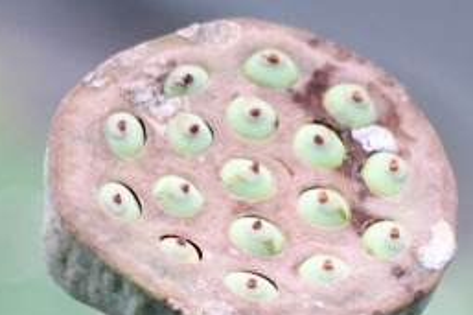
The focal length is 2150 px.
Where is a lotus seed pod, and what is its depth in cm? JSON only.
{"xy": [247, 209], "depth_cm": 51.3}
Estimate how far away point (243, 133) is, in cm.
52.4
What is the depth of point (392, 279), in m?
0.501
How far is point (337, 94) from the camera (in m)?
0.531
